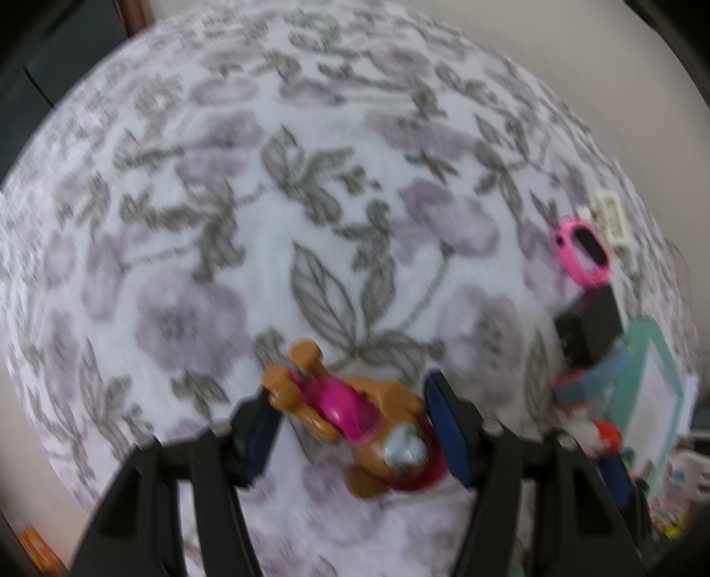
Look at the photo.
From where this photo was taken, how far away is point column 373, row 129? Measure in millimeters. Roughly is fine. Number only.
155
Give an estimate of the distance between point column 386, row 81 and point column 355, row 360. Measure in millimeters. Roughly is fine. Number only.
215
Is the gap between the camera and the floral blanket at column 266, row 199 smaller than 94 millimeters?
No.
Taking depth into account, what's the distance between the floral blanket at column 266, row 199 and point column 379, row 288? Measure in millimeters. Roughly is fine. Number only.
79
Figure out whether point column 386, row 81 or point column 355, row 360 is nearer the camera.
point column 355, row 360
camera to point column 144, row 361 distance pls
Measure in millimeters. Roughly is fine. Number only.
118
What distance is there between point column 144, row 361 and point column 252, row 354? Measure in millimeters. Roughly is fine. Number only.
69
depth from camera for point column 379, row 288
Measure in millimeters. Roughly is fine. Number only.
139
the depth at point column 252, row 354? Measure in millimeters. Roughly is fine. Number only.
126
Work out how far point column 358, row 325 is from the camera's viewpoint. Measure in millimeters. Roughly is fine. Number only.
135
